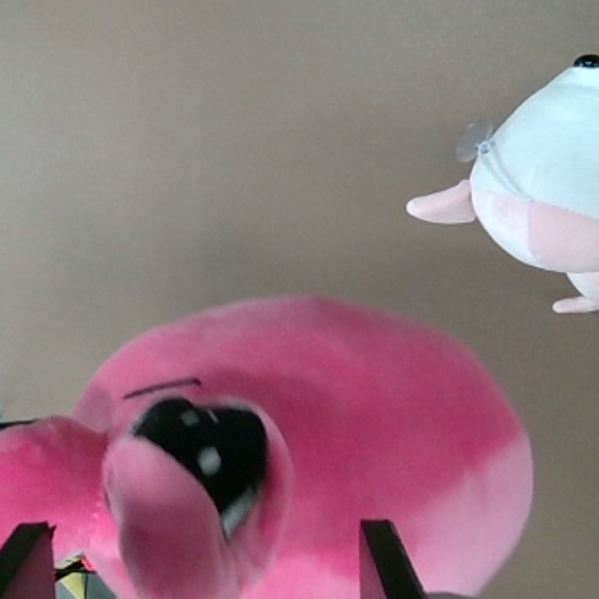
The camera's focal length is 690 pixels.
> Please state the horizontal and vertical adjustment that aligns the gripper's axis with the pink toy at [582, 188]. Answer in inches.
You'd move 7.0 inches to the right and 3.6 inches up.
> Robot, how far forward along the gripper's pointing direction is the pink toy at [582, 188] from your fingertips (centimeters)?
It's 18.4 centimeters.
